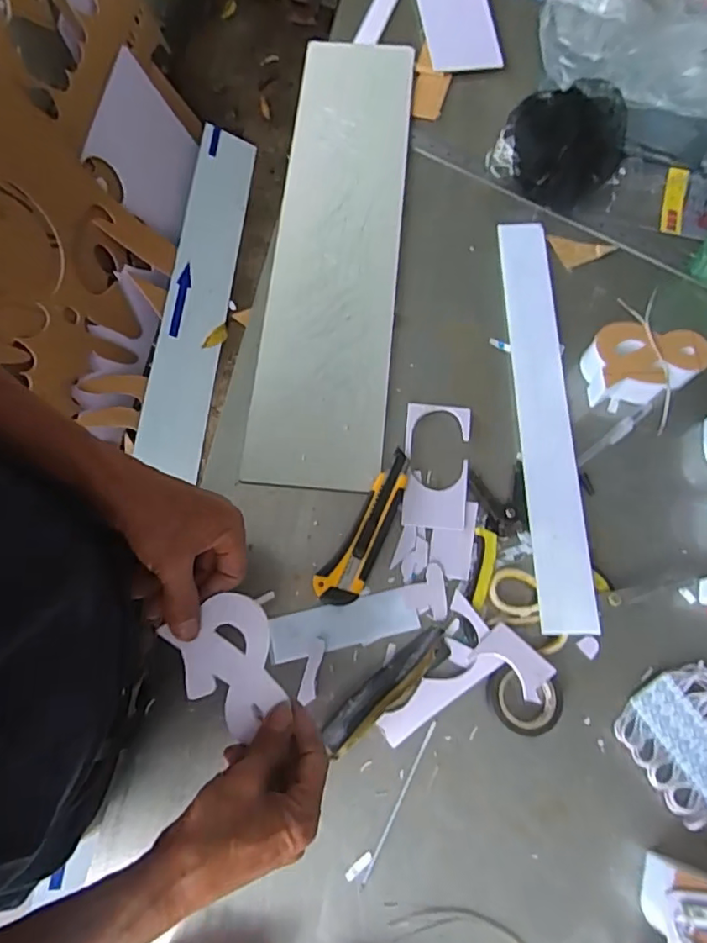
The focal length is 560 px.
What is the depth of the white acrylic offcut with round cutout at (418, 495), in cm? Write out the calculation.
Opposite edges: (439, 405), (432, 529)
True size across the line of sight ≈ 12.3 cm
Apparent size = √((439 − 432)² + (529 − 405)²) = 124 px
Depth = focal length × true size / apparent size = 560 × 12.3 / 124 = 55.5 cm
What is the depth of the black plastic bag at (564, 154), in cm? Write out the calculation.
Opposite edges: (487, 155), (624, 155)
True size across the line of sight ≈ 16.2 cm
Apparent size = 624 − 487 = 137 px
Depth = focal length × true size / apparent size = 560 × 16.2 / 137 = 66.2 cm
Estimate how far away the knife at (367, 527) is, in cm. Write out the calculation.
Opposite edges: (408, 459), (318, 599)
True size across the line of sight ≈ 15.7 cm
Apparent size = √((408 − 318)² + (599 − 459)²) = 166 px
Depth = focal length × true size / apparent size = 560 × 15.7 / 166 = 53.0 cm
